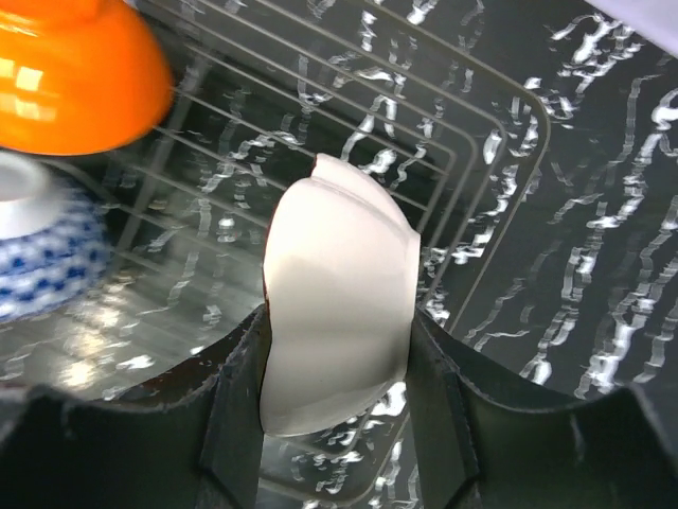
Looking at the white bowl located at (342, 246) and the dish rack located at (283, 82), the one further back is the dish rack.
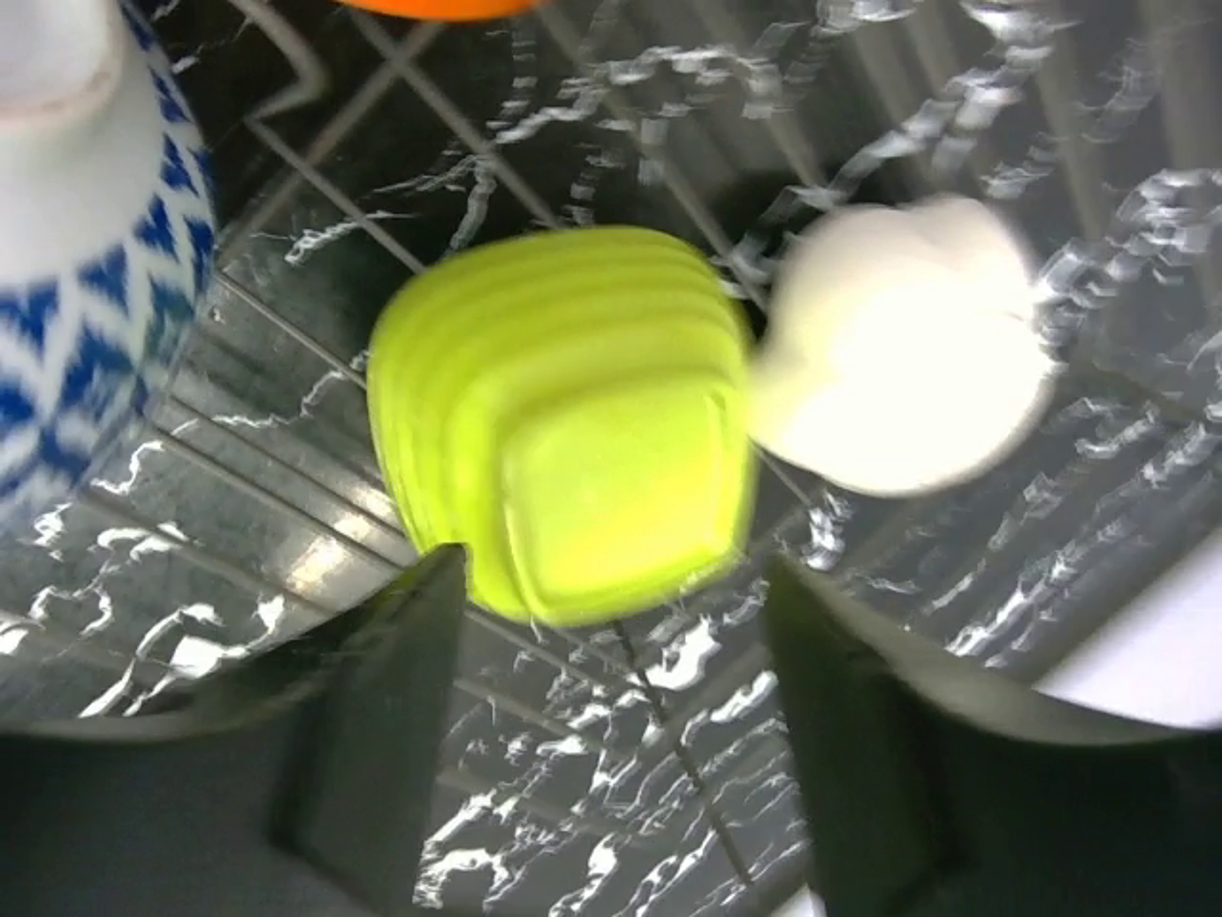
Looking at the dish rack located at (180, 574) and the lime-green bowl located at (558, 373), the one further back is the dish rack.
